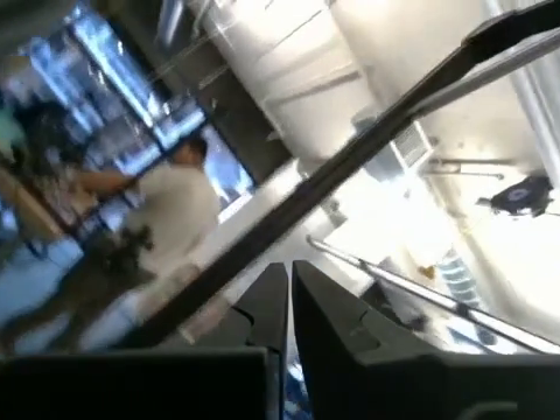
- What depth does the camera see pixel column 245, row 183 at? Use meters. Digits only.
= 4.70
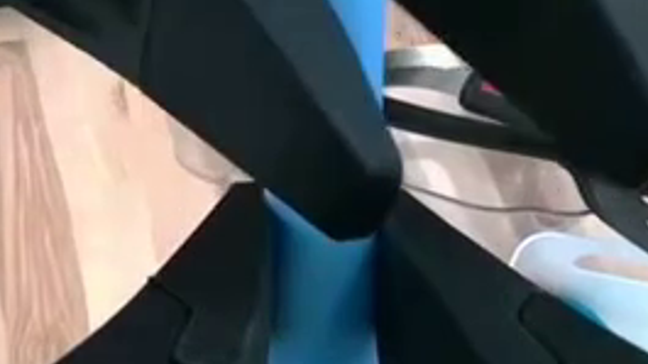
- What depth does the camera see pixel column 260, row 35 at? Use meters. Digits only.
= 0.07
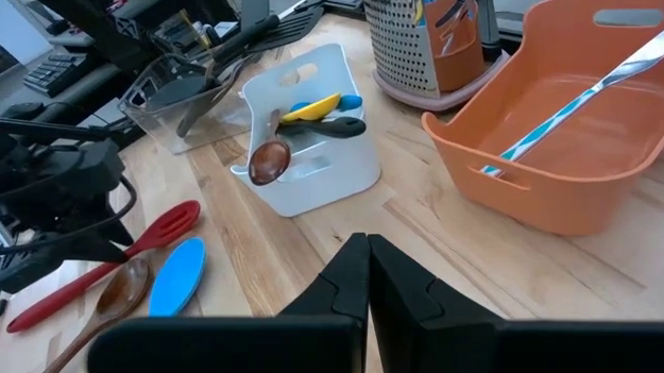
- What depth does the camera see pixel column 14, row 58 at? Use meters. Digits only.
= 4.32
